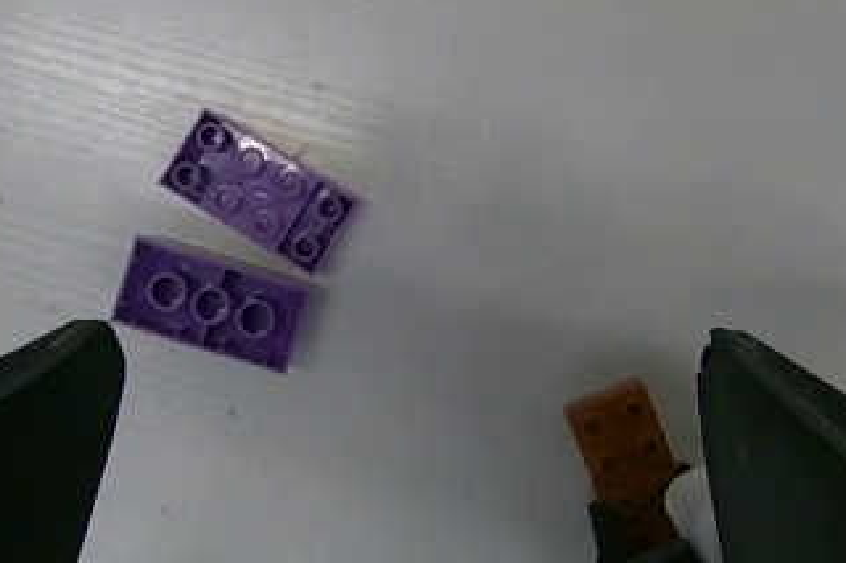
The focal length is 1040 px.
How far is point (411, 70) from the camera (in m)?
0.381
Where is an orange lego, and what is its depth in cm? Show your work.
Location: (633, 463)
Opposite edges: (593, 483), (669, 454)
Apparent size = sqrt((669 - 593)^2 + (483 - 454)^2) = 81 px
Actual size: about 3.0 cm
Distance from the camera = focal length * actual size / apparent size = 1040 * 3.0 / 81 = 38.5 cm
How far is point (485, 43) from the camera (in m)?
0.382
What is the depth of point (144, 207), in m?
0.378
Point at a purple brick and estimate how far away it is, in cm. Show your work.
Location: (228, 170)
Opposite edges: (182, 143), (337, 239)
Apparent size = sqrt((337 - 182)^2 + (239 - 143)^2) = 182 px
Actual size: about 6.4 cm
Distance from the camera = focal length * actual size / apparent size = 1040 * 6.4 / 182 = 36.6 cm
